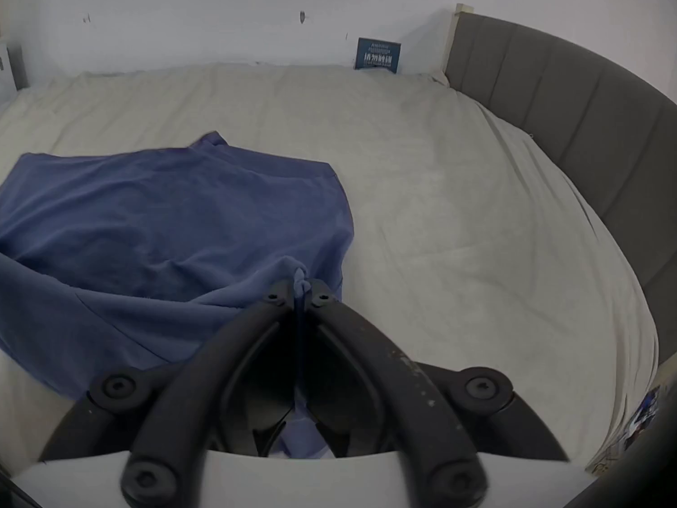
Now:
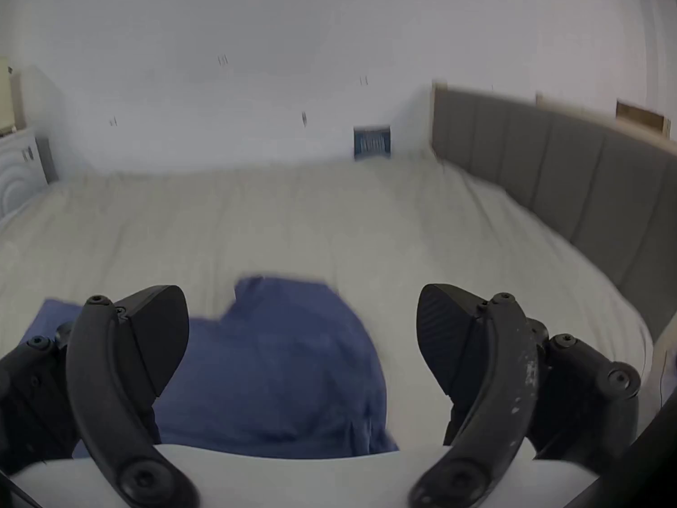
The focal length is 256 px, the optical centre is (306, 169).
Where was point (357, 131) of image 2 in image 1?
[362, 42]
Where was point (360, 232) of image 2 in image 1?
[353, 145]
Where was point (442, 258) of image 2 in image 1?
[460, 199]
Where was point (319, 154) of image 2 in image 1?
[314, 60]
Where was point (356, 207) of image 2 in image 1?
[352, 117]
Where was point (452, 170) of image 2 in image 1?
[468, 103]
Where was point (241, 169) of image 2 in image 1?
[220, 67]
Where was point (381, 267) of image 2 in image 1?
[379, 196]
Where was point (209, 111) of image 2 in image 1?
[192, 1]
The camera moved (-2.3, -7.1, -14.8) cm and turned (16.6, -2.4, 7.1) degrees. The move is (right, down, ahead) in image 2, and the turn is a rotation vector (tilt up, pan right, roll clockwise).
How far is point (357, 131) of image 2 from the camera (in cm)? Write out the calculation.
Same point in image 1: (362, 42)
Lens distortion: too large to triangulate
Depth by eye ≈ 116.3 cm
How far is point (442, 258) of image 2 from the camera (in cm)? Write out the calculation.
Same point in image 1: (460, 199)
Lens distortion: too large to triangulate
Depth by eye ≈ 45.9 cm
